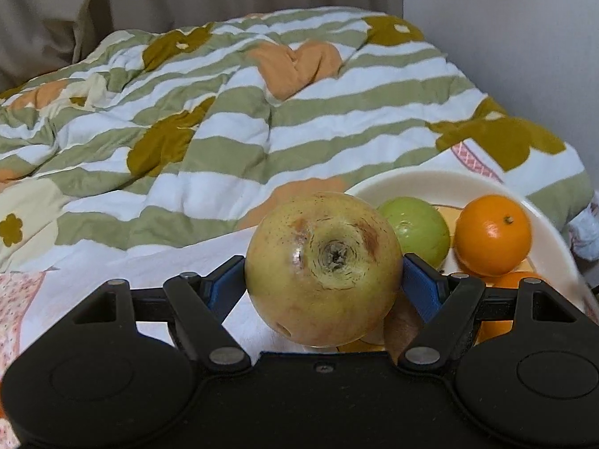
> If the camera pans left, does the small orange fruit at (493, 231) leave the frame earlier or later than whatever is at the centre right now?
Earlier
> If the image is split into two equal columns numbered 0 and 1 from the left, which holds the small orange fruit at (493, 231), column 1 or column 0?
Column 1
